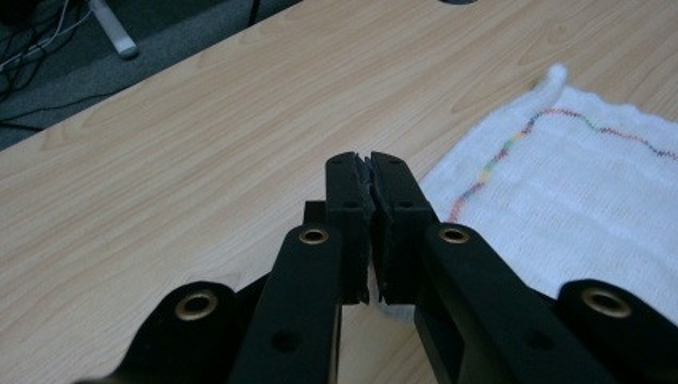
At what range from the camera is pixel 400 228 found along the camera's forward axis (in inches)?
3.20

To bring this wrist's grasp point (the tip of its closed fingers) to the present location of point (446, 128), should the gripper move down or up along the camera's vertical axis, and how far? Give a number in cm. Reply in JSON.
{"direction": "up", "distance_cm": 4.4}

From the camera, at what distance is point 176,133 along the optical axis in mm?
238

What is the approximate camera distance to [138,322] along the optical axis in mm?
172

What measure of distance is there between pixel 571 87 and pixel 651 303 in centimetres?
15.4

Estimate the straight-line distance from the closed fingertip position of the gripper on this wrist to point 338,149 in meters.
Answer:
0.118

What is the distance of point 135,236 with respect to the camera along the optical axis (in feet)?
0.647

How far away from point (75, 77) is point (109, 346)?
4.914 feet

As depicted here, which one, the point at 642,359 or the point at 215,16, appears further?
the point at 215,16

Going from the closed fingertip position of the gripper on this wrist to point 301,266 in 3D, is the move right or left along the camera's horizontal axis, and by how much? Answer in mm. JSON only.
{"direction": "left", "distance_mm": 17}

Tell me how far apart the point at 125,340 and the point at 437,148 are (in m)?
0.203

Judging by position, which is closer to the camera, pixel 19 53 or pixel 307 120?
pixel 307 120

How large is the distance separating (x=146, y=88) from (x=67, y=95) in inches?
51.01

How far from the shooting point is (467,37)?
0.922 feet

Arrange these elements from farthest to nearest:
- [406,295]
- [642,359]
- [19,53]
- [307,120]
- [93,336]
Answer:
[19,53], [307,120], [93,336], [406,295], [642,359]

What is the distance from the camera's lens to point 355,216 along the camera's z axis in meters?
0.083

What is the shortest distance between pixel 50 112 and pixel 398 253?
152.2cm

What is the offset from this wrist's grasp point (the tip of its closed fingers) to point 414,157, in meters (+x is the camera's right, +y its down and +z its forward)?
(0.038, -0.024, 0.108)

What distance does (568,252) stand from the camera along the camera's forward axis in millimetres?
183

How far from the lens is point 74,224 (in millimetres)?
203

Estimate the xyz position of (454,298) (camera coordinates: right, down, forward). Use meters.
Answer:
(0.020, 0.019, 0.060)

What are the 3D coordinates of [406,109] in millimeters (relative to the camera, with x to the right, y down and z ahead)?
(47, -58, 242)

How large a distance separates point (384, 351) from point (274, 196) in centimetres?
10.5

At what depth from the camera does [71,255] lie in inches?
7.57

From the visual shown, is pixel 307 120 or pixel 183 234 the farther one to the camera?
pixel 307 120

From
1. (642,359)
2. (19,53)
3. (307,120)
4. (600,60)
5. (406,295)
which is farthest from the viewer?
(19,53)

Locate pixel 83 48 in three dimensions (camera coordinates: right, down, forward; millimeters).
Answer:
(-1016, -571, 1369)
